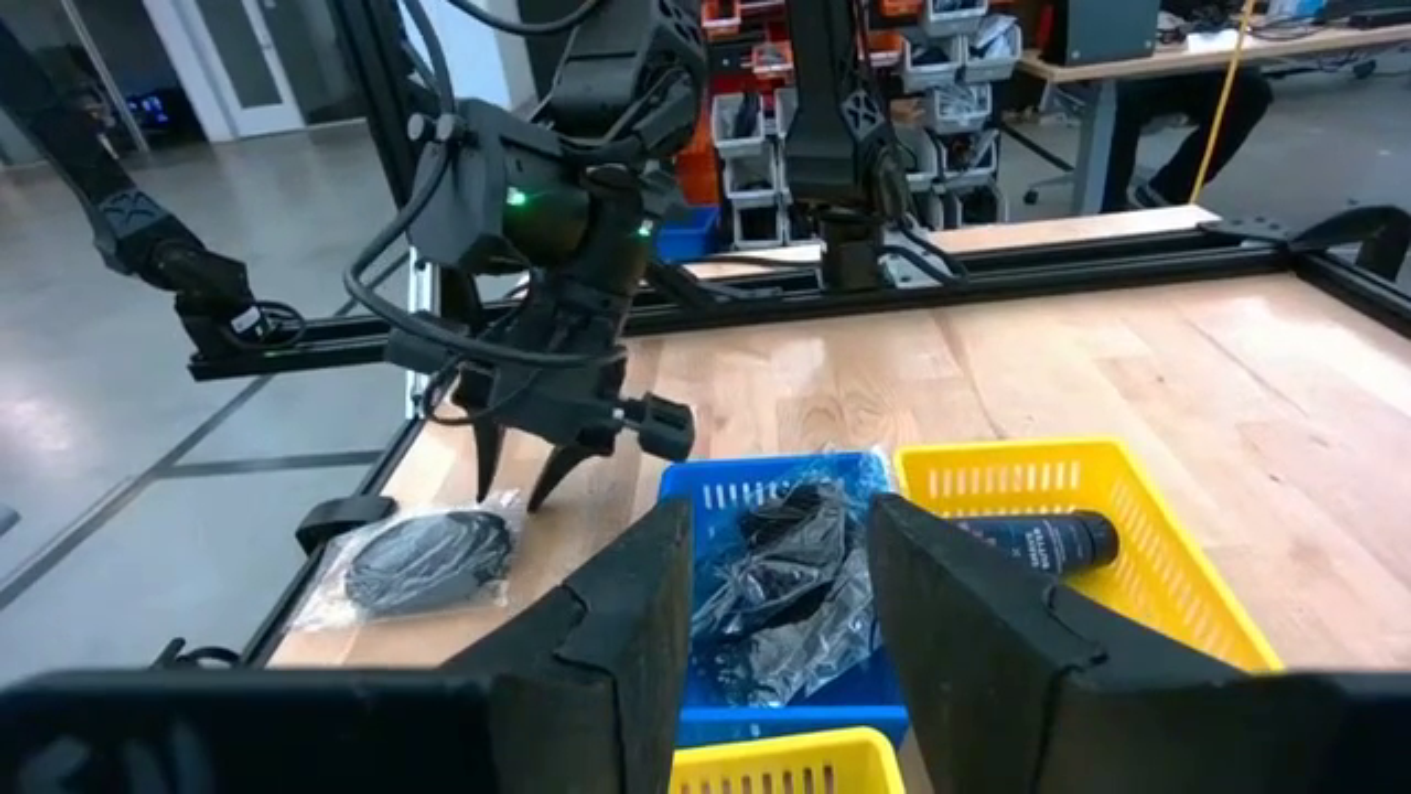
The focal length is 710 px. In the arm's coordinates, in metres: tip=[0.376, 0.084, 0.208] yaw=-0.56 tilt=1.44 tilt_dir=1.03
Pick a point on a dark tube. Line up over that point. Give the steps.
Dark tube: at (1024, 537)
Where the gripper would land: below the picture
Gap right in the picture ≈ 0.112 m
Gap up in the picture ≈ 0.174 m
Picture right, in the arm's axes = (cos(yaw), sin(yaw)) = (cos(-0.56), sin(-0.56)) = (0.847, -0.531)
Picture up, in the arm's axes = (-sin(yaw), cos(yaw)) = (0.531, 0.847)
Move = gap right × picture right + gap up × picture up = 0.112 × (0.847, -0.531) + 0.174 × (0.531, 0.847) = (0.187, 0.088) m
New position = tip + move = (0.376, 0.084) + (0.187, 0.088) = (0.563, 0.172) m
Length of the move = √(0.187² + 0.088²) = 0.207 m
Lined up before the move (within 0.02 m)? 0.207 ≥ 0.02, so no
